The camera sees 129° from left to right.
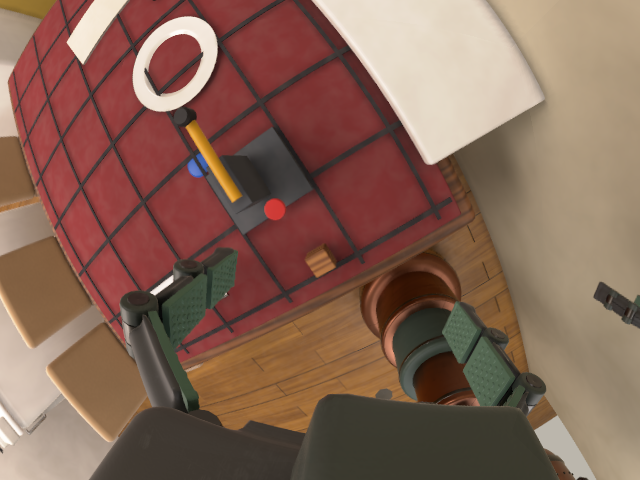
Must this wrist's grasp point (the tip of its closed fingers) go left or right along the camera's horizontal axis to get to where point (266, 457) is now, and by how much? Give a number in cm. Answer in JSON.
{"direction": "left", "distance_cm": 2.5}

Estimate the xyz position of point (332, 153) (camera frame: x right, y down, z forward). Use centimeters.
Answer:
(2.6, -18.3, 58.1)

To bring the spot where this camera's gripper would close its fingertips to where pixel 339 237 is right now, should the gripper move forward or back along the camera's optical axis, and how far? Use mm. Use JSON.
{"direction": "forward", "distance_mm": 462}

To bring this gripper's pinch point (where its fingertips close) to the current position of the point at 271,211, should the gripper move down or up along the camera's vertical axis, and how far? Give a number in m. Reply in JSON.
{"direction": "up", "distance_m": 0.076}

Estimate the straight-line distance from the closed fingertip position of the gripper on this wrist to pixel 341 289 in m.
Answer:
0.51

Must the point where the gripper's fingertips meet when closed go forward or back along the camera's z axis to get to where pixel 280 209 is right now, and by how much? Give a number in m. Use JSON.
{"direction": "forward", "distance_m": 0.251}

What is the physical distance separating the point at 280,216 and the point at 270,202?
0.03 meters

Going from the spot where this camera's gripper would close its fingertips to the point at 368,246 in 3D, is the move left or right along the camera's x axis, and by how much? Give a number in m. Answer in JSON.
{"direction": "right", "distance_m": 0.092}

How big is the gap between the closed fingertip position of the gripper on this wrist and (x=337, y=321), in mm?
1455

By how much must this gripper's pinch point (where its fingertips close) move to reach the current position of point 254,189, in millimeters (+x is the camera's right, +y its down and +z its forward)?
(-137, -127, 342)

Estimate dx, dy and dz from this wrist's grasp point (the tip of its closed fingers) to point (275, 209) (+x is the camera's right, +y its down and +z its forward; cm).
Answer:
(-8.2, -7.9, 25.2)

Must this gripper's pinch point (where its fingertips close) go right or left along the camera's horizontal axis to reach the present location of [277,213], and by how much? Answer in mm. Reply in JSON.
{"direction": "left", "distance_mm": 79}

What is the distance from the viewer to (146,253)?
689mm

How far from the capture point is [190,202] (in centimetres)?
63.8

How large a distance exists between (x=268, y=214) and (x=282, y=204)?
2.7cm

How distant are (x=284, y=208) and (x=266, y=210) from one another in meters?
0.03

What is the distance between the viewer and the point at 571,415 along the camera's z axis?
0.91 m

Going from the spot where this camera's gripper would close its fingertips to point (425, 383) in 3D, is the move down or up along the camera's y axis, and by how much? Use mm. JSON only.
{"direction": "down", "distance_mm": 392}

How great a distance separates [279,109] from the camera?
22.20 inches

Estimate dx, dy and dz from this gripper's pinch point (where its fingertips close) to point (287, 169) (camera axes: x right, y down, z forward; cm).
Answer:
(-8.3, -18.0, 40.9)
